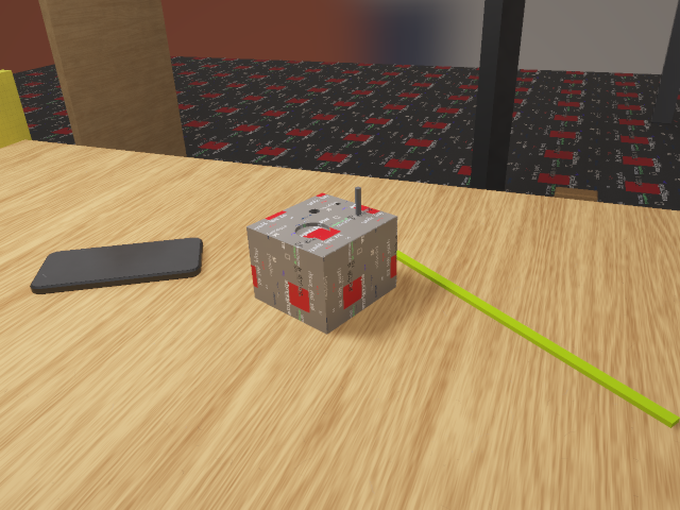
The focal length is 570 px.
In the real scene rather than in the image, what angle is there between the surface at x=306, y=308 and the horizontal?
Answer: Approx. 90°.
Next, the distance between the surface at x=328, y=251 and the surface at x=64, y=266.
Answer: Approx. 0.28 m.
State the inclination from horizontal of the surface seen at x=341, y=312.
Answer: Approx. 90°.
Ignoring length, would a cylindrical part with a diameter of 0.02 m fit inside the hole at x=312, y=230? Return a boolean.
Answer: True
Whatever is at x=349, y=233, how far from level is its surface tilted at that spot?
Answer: Approx. 0°.
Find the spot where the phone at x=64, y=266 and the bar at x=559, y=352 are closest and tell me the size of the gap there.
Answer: Approx. 0.17 m.
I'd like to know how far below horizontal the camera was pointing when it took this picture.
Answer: Approx. 28°.
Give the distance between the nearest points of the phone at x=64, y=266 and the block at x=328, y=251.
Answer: Approx. 0.07 m.
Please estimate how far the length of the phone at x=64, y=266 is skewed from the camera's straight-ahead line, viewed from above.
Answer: Approx. 81°.
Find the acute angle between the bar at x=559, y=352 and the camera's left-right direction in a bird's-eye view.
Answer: Approx. 57°.
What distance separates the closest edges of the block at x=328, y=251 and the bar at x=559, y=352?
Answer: Approx. 0.03 m.
